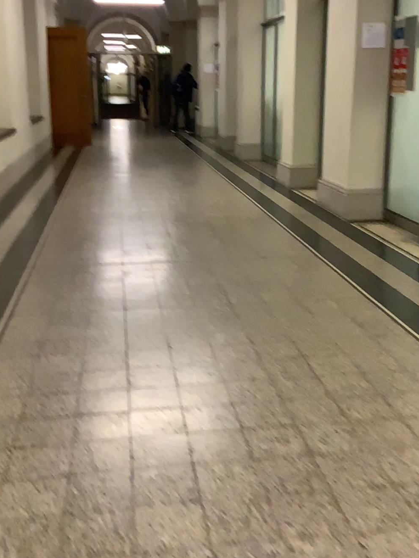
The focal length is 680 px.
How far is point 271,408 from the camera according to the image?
265cm

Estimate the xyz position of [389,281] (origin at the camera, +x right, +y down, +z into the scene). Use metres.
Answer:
(1.13, 0.02, 4.25)

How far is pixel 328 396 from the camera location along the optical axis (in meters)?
2.75

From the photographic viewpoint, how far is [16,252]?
492 centimetres

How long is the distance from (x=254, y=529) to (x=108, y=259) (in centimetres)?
302

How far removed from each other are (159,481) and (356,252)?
3090mm

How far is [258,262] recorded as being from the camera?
4.68m

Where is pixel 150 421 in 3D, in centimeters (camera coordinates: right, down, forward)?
(-22, 53, 255)

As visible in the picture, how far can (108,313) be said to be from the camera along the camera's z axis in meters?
3.71

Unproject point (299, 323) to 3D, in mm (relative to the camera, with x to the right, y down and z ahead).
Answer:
(473, 229, 3565)

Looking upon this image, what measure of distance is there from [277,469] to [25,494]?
0.79 metres

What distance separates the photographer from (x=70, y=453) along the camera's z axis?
2.34 metres

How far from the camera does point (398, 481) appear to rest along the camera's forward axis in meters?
2.17

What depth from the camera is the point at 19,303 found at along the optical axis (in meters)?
3.87

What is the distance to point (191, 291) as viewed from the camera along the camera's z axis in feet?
13.4
